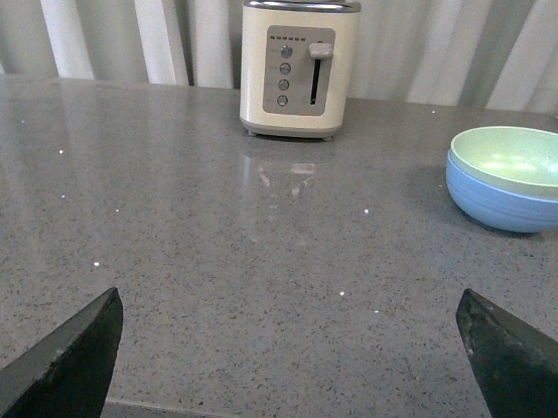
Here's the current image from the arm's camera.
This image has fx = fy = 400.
> Determine how far the end effector tips are from the blue bowl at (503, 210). [cm] Format: JSON
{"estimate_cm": 34.5}
